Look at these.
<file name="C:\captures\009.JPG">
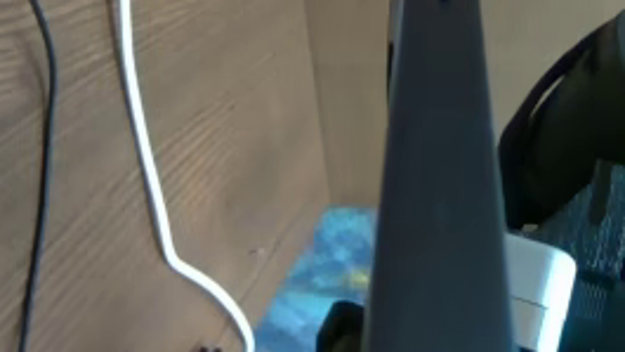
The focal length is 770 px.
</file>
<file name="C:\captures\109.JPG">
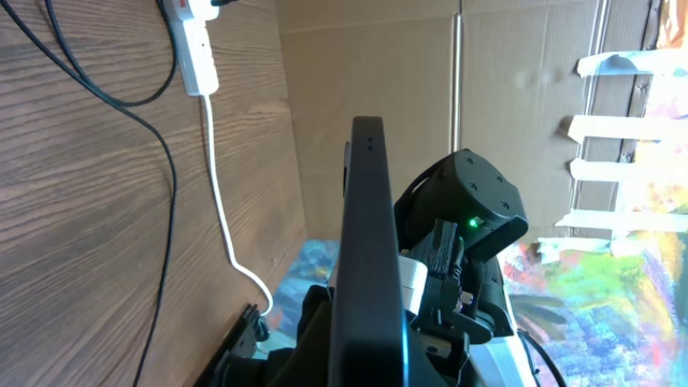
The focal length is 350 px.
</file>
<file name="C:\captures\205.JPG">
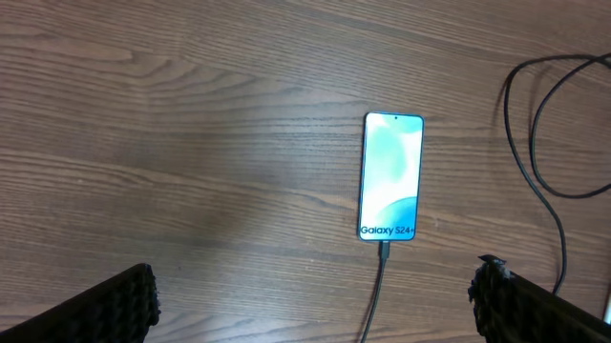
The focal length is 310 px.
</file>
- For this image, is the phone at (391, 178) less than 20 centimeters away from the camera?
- No.
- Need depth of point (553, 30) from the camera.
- 41.2 centimeters.
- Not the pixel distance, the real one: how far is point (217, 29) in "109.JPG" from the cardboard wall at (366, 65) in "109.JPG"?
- 39.2 centimeters.
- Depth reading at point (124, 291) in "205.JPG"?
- 7.6 centimeters.
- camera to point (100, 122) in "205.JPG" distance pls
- 32.7 centimeters.
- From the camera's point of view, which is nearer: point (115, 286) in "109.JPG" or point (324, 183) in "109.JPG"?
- Point (115, 286) in "109.JPG".
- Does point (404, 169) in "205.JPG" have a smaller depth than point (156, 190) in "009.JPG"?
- Yes.
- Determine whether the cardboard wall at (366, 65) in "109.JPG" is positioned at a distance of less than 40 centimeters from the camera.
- No.
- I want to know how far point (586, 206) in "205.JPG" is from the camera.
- 44.6 centimeters.
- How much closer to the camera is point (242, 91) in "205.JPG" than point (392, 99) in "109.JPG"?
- 55.3 centimeters.
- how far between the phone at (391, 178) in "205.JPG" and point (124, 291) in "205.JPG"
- 34.1 centimeters.
